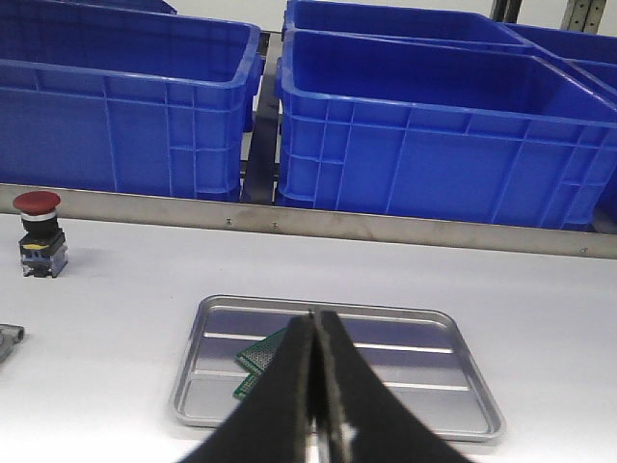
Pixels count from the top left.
| tray in frame | 1 |
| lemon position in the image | Not visible |
| the point at (387, 50) distance to camera (centimeters) | 79.4 |
